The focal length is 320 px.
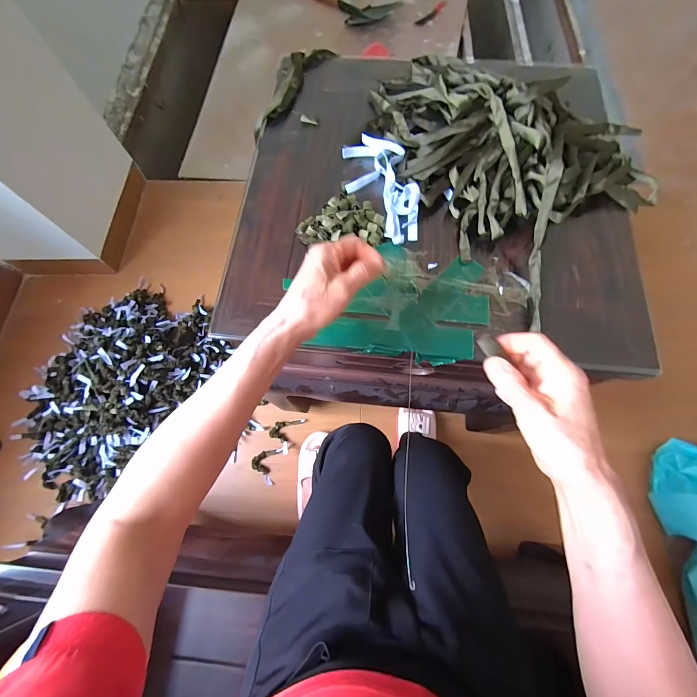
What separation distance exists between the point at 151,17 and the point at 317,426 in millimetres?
2070

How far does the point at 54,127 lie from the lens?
87.5 cm

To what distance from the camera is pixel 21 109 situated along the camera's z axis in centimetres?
79.8

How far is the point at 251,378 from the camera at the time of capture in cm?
28.6

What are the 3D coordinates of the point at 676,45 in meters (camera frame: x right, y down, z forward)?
(1.315, -1.216, 1.289)

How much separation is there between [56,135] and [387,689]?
4.501ft

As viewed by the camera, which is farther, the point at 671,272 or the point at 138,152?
the point at 138,152

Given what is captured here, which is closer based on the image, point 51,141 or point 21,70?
point 21,70

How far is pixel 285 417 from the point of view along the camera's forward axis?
3.120 feet

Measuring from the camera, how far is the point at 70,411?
2.879 ft

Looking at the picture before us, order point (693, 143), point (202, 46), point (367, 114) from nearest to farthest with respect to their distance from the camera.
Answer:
point (367, 114) < point (693, 143) < point (202, 46)

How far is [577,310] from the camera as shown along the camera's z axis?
1.371 ft

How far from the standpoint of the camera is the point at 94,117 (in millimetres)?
972

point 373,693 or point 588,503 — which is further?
point 373,693

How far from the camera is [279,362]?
0.30m

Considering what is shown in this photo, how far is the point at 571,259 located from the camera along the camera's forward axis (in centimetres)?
43.9

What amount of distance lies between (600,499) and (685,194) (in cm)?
140.0

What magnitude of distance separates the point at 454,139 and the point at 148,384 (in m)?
0.88

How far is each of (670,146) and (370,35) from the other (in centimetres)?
132.4

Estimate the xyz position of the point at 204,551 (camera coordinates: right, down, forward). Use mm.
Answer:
(-261, 369, 585)

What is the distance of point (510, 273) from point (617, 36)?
1.80 metres

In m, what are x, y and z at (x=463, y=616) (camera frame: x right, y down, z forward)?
(0.130, 0.301, 0.362)

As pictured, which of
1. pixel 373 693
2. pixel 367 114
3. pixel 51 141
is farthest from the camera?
pixel 51 141
